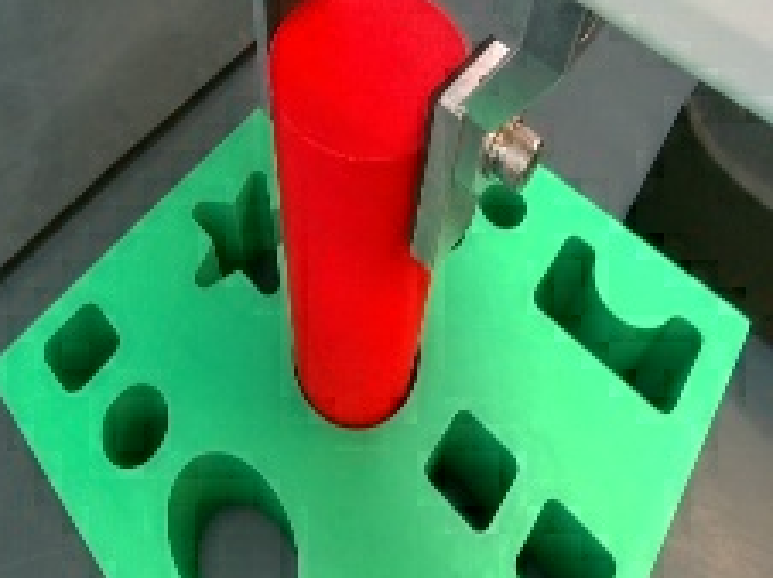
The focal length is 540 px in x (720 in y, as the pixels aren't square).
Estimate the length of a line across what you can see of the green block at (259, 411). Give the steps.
Real size: about 26.8 cm
Opposite edges: (0, 359), (677, 496)
Size in pixels = sqrt((677 - 0)^2 + (496 - 359)^2) = 691 px
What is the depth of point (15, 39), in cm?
28.9
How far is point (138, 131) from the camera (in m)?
0.33
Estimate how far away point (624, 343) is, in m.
0.23
